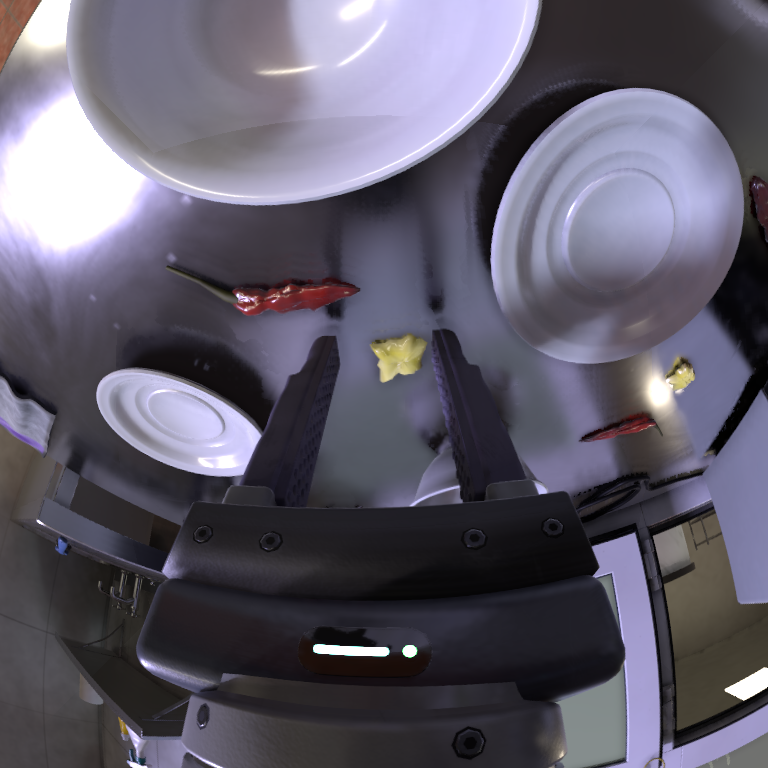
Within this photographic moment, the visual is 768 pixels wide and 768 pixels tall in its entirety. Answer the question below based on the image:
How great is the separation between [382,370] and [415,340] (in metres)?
0.027

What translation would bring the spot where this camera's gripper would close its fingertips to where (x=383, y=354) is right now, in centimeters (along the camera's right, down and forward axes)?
(-0.1, 0.2, 1.5)

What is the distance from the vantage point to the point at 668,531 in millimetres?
1501

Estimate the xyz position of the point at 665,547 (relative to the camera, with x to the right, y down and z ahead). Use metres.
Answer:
(1.737, 1.009, 1.431)

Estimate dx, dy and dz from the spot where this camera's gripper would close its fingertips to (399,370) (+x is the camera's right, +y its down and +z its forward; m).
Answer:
(0.008, 0.010, 0.025)

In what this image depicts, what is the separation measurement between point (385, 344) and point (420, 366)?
0.026 m

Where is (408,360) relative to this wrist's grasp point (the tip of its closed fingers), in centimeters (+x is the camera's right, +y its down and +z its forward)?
(1.3, 0.5, 1.8)

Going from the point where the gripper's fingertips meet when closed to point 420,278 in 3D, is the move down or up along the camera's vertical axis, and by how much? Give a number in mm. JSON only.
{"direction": "up", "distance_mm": 31}

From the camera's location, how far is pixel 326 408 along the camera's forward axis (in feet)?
0.438

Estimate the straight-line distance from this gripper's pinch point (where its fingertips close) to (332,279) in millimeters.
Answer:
42

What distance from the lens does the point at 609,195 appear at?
108 mm

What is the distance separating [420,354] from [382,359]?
2.1 cm

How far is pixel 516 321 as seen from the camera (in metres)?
0.144

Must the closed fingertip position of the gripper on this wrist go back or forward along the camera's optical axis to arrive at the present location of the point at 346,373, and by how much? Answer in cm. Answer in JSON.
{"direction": "forward", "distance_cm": 3.6}

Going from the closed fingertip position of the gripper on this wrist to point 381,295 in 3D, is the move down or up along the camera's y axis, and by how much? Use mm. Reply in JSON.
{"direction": "up", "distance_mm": 24}

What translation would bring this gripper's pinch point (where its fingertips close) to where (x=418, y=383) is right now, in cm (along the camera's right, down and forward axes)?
(2.1, 1.8, 4.4)

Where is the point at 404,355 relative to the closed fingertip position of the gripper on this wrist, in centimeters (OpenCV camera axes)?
(1.0, 0.3, 1.5)

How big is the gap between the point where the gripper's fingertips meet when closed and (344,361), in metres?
0.037

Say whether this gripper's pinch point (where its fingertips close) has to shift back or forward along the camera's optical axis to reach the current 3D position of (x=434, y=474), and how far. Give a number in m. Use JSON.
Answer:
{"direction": "forward", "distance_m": 0.073}

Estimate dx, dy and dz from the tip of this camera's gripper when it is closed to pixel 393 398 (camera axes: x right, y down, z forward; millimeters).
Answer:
(6, 27, 56)
